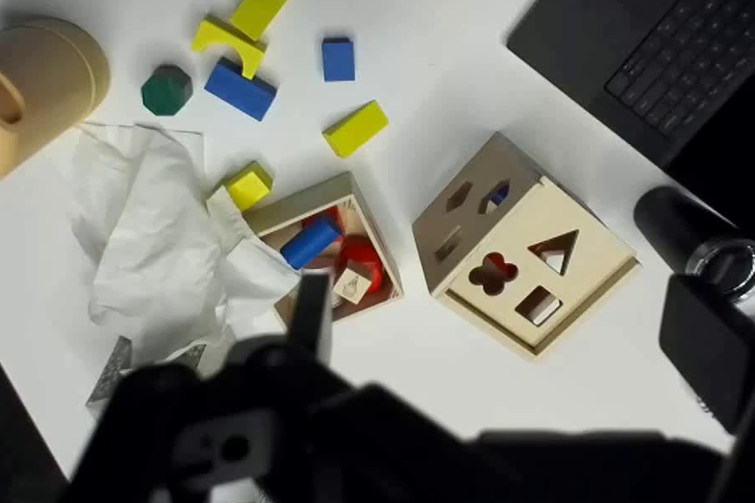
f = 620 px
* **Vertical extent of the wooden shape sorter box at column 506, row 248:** 14.4 cm.
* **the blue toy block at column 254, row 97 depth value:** 58.0 cm.
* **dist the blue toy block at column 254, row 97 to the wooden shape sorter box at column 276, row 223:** 12.2 cm.
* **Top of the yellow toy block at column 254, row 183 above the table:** 3.4 cm.
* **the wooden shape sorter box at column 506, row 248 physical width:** 18.4 cm.
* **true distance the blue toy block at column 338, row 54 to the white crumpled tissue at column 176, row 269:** 25.9 cm.
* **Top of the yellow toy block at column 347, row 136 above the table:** 2.3 cm.
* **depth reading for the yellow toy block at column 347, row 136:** 61.1 cm.
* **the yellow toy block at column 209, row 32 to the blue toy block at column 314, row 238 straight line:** 21.3 cm.
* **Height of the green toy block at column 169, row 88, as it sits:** 4.5 cm.
